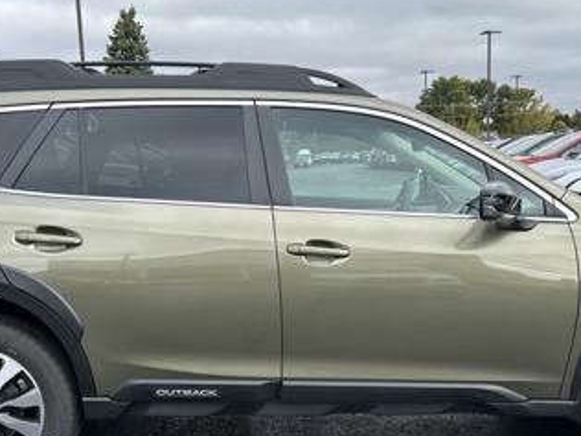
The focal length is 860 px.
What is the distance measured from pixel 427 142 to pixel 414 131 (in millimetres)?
74

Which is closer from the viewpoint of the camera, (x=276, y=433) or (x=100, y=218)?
(x=100, y=218)

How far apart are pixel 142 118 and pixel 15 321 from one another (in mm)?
1010

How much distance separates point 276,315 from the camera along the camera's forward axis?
3.55 meters

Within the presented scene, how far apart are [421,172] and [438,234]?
0.31 meters

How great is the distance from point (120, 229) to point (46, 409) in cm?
82

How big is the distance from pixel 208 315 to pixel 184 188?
548 mm

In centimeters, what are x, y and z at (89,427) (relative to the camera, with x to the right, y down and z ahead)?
(-108, 113, 458)

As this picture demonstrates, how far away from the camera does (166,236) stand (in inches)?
140

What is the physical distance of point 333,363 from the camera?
3.60 m

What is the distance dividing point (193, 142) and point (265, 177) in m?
0.35

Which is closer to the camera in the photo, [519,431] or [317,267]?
[317,267]

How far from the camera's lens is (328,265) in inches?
139

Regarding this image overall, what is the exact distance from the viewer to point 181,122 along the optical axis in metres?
3.75

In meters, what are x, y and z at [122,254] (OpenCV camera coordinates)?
(-0.69, 0.15, 3.53)

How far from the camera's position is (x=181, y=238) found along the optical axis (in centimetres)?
356

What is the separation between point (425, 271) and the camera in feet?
11.6

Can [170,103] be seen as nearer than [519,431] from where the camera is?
Yes

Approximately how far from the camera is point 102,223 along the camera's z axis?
3.57m

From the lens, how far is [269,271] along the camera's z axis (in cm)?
353

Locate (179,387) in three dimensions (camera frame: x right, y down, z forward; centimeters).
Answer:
(-47, 71, 360)
